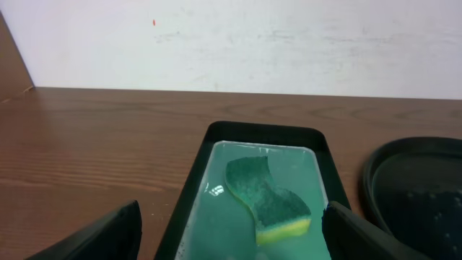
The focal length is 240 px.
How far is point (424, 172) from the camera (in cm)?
35.7
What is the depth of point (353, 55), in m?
0.552
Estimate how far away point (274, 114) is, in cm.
51.8
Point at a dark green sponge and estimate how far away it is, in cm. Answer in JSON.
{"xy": [281, 212], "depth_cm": 25.4}
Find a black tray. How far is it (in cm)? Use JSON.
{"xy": [225, 131], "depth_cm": 40.5}
